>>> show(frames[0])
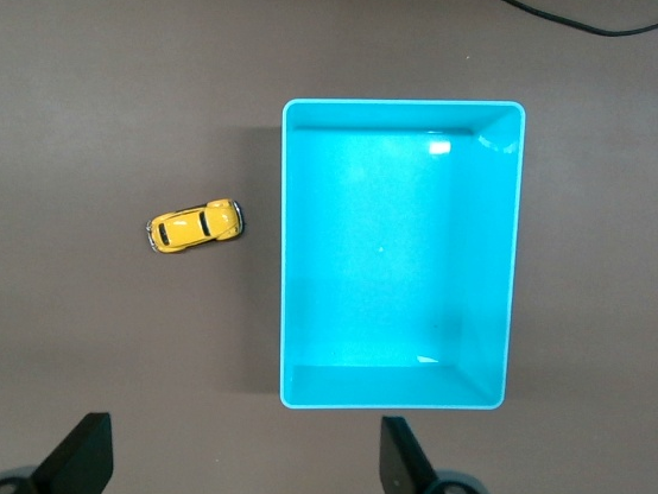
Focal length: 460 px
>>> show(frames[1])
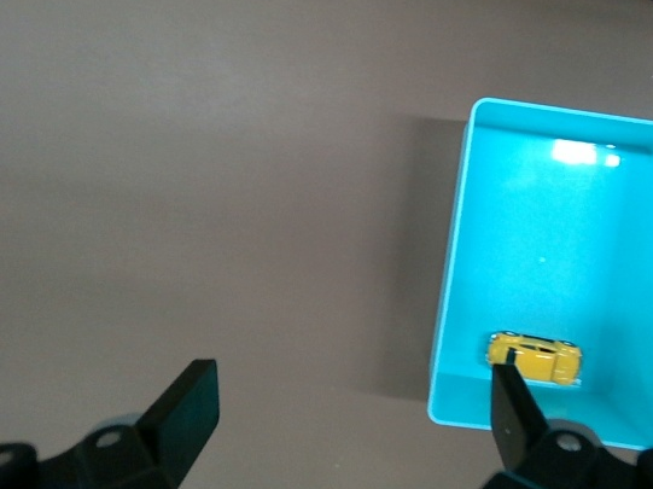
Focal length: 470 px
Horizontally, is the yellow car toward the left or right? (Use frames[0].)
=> left
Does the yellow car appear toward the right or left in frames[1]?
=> right
